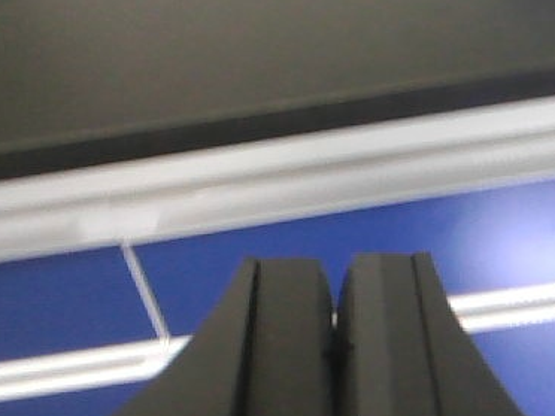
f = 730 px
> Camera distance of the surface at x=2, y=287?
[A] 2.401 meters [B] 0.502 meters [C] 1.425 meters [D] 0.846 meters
[B] 0.502 meters
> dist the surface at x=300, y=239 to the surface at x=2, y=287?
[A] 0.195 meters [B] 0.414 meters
[A] 0.195 meters
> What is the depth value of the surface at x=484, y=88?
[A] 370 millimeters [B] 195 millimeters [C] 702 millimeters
[A] 370 millimeters
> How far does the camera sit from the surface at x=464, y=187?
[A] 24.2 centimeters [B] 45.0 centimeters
[B] 45.0 centimeters
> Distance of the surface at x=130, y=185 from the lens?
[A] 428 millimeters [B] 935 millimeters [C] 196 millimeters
[A] 428 millimeters
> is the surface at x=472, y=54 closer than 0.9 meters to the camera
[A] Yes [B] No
[A] Yes
